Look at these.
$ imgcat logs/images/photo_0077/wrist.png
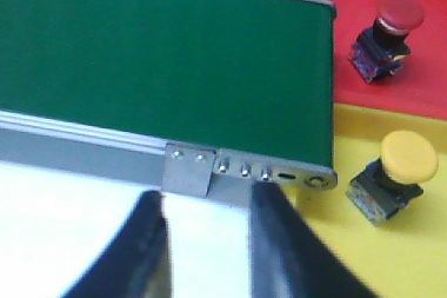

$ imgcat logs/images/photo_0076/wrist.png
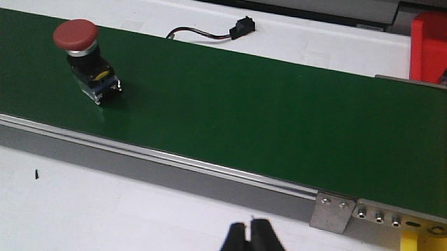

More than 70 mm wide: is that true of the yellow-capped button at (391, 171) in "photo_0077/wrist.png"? Nope.
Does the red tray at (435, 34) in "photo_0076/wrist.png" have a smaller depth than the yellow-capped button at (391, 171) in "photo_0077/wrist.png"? Nope.
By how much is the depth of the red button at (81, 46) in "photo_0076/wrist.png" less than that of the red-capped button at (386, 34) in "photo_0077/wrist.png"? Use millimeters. 128 mm.
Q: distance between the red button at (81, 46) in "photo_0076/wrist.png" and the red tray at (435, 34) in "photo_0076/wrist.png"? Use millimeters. Approx. 455 mm.
